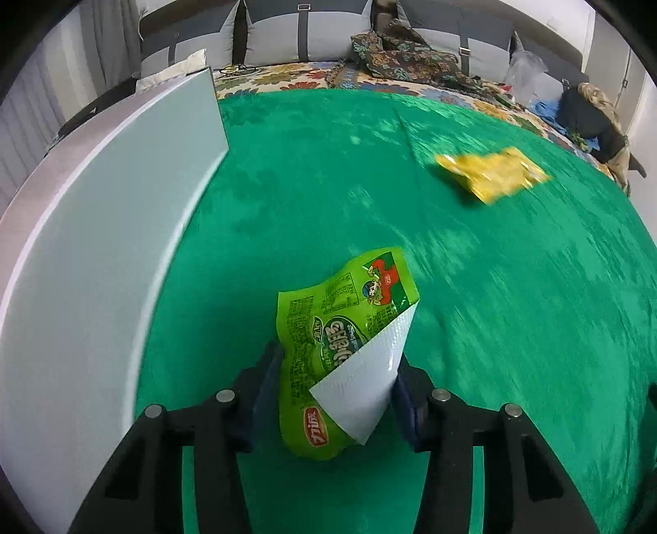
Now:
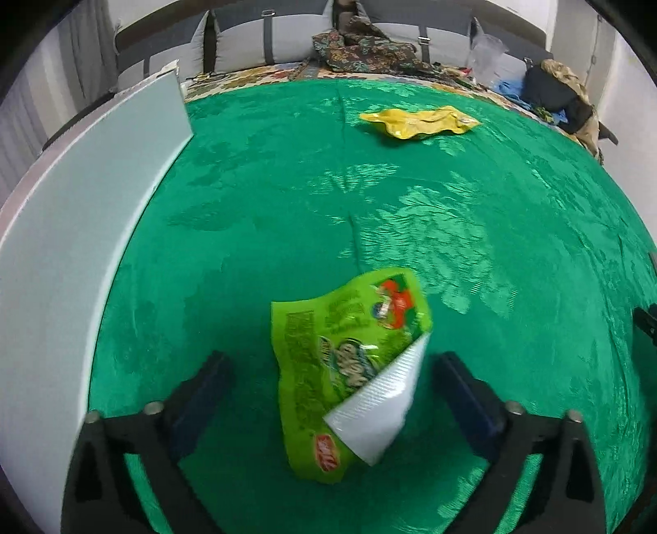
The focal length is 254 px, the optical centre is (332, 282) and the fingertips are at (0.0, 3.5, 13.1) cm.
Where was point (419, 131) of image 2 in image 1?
[498, 190]
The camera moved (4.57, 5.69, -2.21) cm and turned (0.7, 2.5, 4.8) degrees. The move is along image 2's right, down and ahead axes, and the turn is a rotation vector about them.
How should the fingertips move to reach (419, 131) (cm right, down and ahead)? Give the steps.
In image 1: (498, 190)
Lens distortion: too large to triangulate
Depth ~ 20.5 cm
Right of the camera ~ 8.5 cm
Down from the camera ~ -14.7 cm
Offset = (right, down, depth) - fingertips = (8.5, -14.7, 20.5) - (0.0, 3.5, 13.1) = (8.5, -18.2, 7.4) cm
Between the fingers? no
